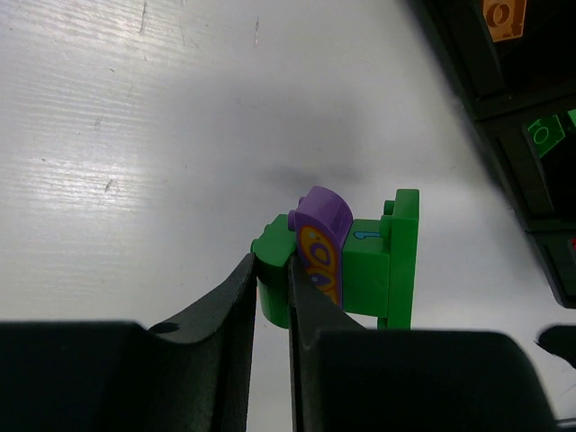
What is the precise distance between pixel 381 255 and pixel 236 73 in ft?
0.492

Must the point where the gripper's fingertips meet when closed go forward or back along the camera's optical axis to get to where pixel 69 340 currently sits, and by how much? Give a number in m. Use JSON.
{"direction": "back", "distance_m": 0.115}

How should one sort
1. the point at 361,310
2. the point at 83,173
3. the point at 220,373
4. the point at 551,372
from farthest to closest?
the point at 551,372 → the point at 83,173 → the point at 361,310 → the point at 220,373

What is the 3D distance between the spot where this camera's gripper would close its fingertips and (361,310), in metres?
0.044

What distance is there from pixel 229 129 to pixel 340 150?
0.081 meters

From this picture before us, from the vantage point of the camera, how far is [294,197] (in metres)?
0.261

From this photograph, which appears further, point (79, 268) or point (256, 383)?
point (256, 383)

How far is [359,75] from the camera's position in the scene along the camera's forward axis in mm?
240

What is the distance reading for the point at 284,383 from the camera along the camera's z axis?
0.329 meters

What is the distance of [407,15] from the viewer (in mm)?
234

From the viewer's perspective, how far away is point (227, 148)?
0.235 meters

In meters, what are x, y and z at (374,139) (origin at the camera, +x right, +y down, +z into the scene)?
(0.065, -0.058, 0.261)

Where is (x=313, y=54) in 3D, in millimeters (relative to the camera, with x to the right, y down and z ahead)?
(17, -106, 227)

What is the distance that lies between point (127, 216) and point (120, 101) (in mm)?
74

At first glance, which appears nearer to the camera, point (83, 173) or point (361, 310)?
point (361, 310)

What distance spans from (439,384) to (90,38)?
234mm

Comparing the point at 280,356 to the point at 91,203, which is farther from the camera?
the point at 280,356

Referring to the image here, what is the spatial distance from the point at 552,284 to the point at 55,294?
43.3cm

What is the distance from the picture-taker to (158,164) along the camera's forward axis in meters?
0.228

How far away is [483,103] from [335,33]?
4.34 inches

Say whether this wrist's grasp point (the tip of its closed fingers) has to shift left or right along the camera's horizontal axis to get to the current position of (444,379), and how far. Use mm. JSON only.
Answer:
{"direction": "right", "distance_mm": 20}

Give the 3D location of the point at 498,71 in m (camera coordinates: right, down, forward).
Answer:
(0.132, -0.092, 0.218)

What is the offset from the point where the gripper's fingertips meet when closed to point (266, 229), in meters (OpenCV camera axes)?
(-0.003, -0.013, 0.015)

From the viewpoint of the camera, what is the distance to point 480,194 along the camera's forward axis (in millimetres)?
306

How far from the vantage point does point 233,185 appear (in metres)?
0.246

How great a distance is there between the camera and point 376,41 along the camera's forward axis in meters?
0.235

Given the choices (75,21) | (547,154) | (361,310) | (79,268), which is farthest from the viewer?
(547,154)
